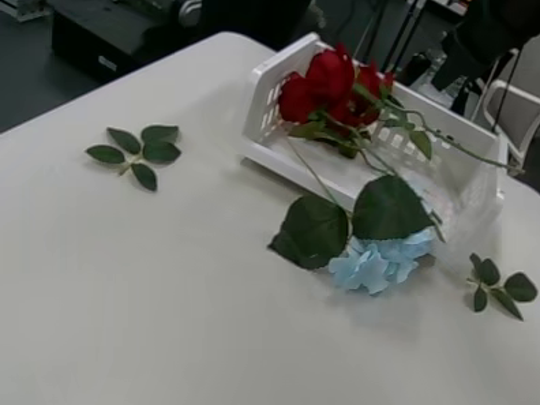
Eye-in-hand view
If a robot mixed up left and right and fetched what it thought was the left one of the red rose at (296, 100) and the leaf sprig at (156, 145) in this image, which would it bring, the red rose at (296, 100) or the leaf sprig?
the red rose
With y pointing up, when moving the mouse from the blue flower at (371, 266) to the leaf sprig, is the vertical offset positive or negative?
positive
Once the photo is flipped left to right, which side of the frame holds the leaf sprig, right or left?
right
